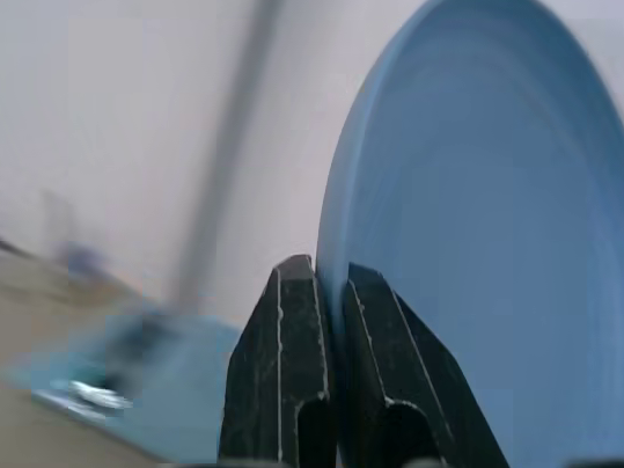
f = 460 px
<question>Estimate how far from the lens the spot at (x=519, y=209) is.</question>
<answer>16.4 cm</answer>
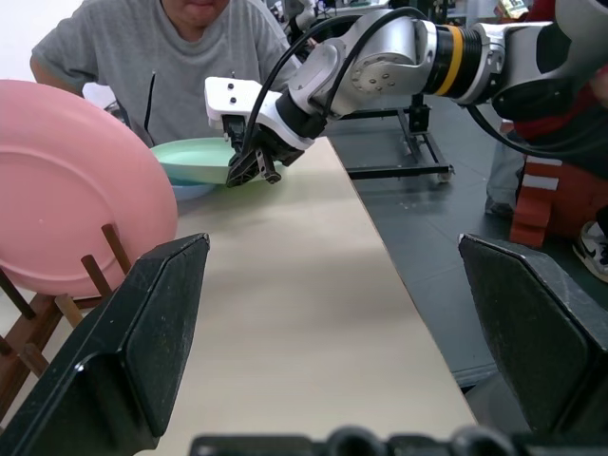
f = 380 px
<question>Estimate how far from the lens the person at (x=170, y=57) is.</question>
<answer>87.1 cm</answer>
